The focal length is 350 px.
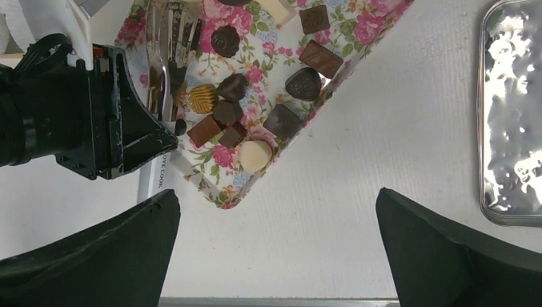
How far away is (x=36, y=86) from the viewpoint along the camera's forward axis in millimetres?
224

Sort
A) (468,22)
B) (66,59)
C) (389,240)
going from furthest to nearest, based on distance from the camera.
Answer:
(468,22), (66,59), (389,240)

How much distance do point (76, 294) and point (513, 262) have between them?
9.2 cm

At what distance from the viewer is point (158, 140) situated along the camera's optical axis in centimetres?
32.2

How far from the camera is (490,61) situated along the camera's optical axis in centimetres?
27.0

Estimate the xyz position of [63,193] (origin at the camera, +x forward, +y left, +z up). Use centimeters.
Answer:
(48.6, 28.8, -5.6)

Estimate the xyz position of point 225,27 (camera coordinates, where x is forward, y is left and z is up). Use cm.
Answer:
(33.2, 4.4, 12.1)

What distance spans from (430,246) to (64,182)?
0.504 metres

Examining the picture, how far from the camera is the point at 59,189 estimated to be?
486 mm

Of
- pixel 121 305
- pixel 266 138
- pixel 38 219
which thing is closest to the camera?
pixel 121 305

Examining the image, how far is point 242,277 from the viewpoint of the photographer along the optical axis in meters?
0.418

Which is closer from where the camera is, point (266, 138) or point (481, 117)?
point (481, 117)

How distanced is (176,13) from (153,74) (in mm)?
74

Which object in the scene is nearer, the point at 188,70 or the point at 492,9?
the point at 492,9

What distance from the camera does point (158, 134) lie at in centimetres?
32.0

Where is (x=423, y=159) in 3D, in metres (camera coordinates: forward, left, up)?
(0.308, -0.139, -0.005)

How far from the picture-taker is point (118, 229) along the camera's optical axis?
9.7 centimetres

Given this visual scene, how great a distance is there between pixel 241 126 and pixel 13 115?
0.190m

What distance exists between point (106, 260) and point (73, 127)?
18.7 centimetres

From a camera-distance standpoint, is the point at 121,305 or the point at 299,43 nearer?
the point at 121,305

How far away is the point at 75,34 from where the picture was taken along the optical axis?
9.10 inches

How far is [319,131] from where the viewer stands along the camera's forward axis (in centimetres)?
33.5

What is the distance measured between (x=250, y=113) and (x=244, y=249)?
0.162 meters
